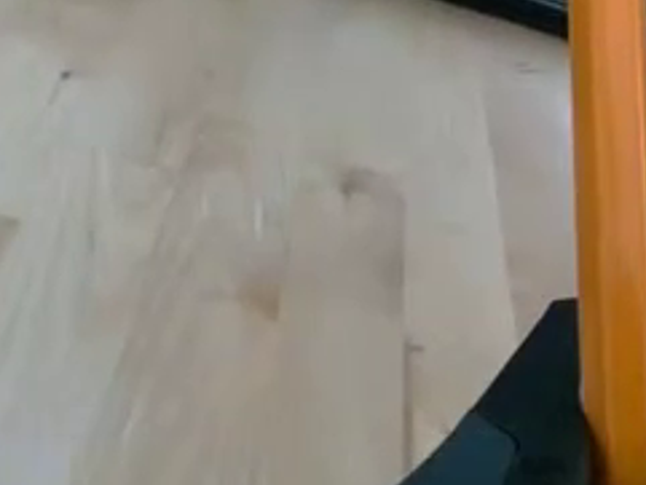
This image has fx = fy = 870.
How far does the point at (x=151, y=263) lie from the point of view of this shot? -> 32.2cm
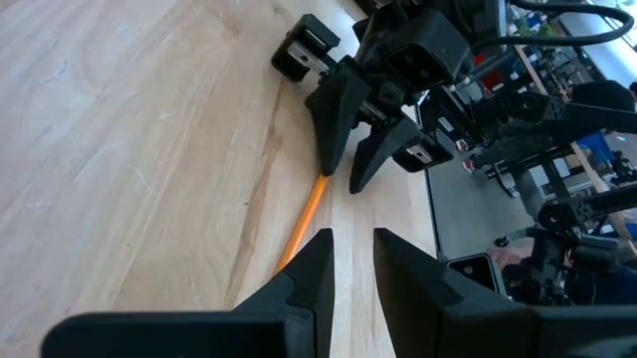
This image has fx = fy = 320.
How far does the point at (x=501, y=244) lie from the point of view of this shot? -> 329.6cm
